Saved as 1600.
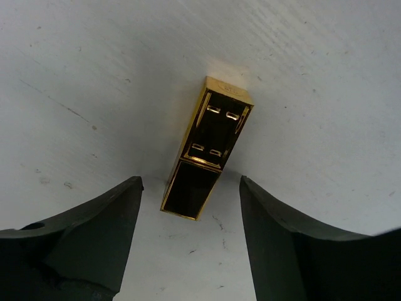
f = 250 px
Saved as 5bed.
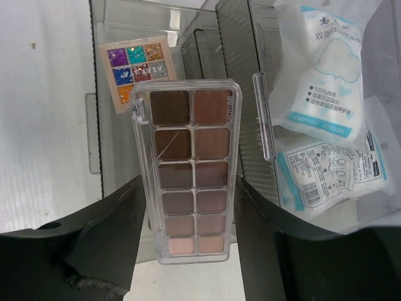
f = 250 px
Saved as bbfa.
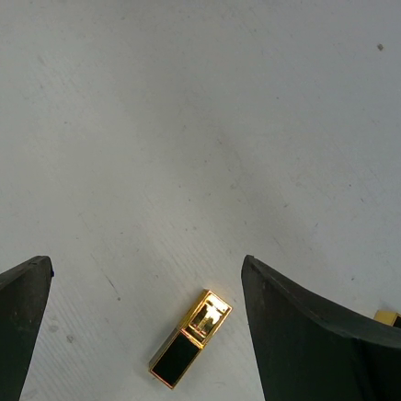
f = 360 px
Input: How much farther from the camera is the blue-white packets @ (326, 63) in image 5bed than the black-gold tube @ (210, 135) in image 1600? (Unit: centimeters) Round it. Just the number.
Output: 10
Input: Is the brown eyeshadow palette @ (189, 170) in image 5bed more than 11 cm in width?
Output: No.
